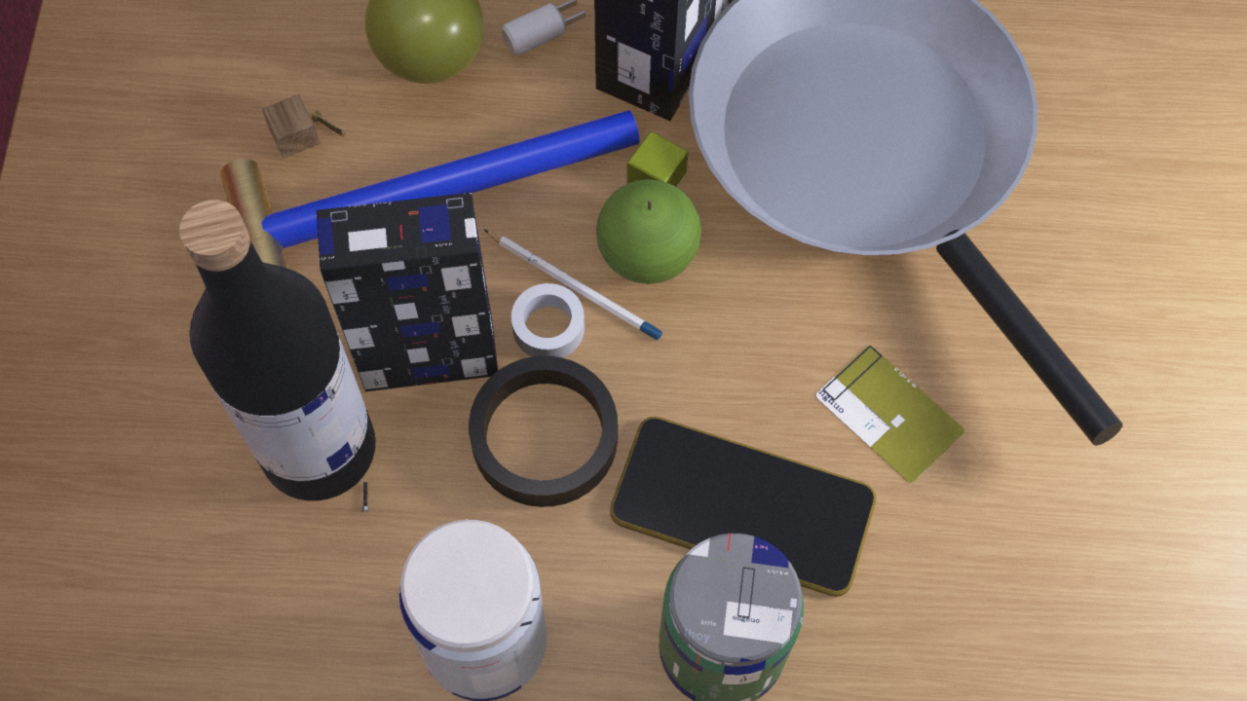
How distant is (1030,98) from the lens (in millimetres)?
1094

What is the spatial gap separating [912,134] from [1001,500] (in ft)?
0.90

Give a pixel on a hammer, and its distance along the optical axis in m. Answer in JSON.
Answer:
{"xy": [420, 182], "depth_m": 1.085}

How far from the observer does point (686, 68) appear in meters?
1.11

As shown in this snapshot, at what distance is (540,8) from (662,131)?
130mm

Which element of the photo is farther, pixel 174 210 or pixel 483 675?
pixel 174 210

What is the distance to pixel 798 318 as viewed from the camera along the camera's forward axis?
1074mm

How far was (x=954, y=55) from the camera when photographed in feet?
3.77

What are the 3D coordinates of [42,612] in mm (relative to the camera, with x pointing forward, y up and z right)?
(988, -164, -362)

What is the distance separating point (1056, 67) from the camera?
1.16 meters

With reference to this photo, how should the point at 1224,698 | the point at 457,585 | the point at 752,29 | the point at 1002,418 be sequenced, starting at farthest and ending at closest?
the point at 752,29, the point at 1002,418, the point at 1224,698, the point at 457,585

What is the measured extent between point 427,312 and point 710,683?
0.903 feet

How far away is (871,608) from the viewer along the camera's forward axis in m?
0.99

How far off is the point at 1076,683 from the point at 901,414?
202mm

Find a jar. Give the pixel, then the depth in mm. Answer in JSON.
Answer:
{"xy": [730, 618], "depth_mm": 867}

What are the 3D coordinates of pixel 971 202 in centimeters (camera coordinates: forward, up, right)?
(109.6, 10.3, 24.1)

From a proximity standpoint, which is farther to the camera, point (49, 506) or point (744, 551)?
point (49, 506)

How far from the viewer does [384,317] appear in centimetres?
95.1

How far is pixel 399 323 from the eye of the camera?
96.1cm
